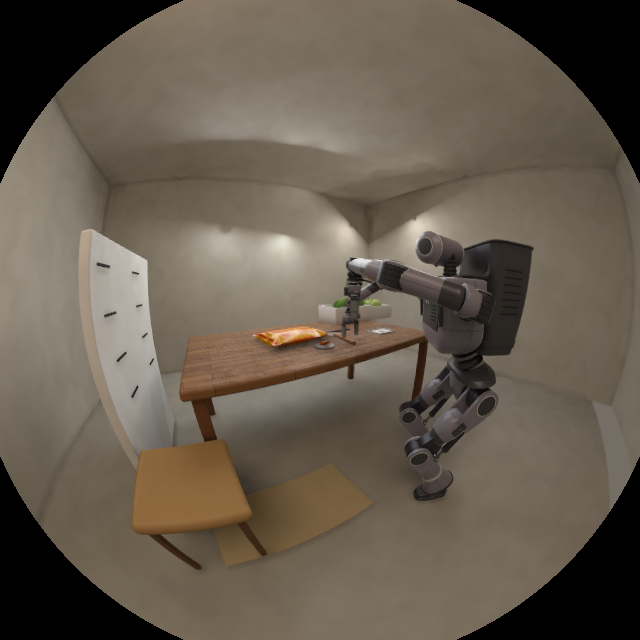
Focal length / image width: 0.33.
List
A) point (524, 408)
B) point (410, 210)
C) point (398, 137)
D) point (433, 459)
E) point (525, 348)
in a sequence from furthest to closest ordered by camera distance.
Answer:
1. point (410, 210)
2. point (525, 348)
3. point (398, 137)
4. point (524, 408)
5. point (433, 459)

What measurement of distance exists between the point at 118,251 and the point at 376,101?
209.8 cm

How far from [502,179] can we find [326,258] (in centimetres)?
301.7

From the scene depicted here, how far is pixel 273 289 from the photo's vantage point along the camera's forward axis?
9.782 feet

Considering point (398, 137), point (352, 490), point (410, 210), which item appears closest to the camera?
point (352, 490)

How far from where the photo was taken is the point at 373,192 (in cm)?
302.8

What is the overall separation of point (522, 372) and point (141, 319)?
12.430ft

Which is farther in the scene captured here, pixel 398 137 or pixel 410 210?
pixel 410 210

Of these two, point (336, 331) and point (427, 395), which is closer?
point (427, 395)

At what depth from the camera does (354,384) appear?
2231mm

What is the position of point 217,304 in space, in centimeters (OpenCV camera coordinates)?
(-137.6, -20.8, 258.0)

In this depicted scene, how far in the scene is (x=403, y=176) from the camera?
2343 millimetres

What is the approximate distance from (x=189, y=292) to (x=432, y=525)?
3.182 m

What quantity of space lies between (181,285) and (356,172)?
9.206 feet

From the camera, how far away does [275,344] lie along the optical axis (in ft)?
3.825

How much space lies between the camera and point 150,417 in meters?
0.838

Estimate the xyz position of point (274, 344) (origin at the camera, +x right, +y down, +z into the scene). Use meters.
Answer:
(-0.258, 0.139, 1.163)

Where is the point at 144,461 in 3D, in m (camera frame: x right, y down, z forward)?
(-0.685, 0.552, 0.475)

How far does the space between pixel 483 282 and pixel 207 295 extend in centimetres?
282.3

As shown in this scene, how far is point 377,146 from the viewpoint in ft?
5.629

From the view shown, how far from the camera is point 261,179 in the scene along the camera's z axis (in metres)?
2.506

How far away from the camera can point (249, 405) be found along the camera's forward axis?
1786 millimetres

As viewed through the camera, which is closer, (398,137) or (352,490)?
(352,490)
